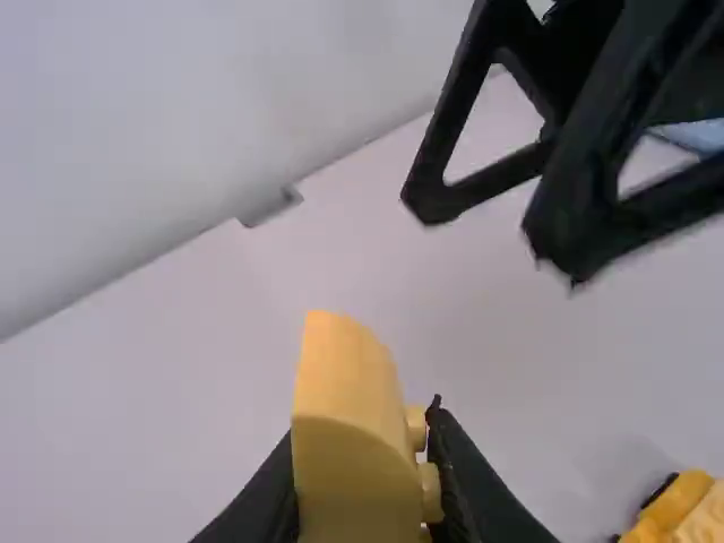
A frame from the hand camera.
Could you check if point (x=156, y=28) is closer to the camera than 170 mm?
No

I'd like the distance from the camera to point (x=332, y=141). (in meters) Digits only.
0.500

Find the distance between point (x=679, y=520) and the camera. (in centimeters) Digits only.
20.4

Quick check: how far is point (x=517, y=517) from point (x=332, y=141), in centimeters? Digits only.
48.4

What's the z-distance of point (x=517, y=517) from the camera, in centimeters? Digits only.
5.6

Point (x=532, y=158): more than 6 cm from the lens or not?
Yes

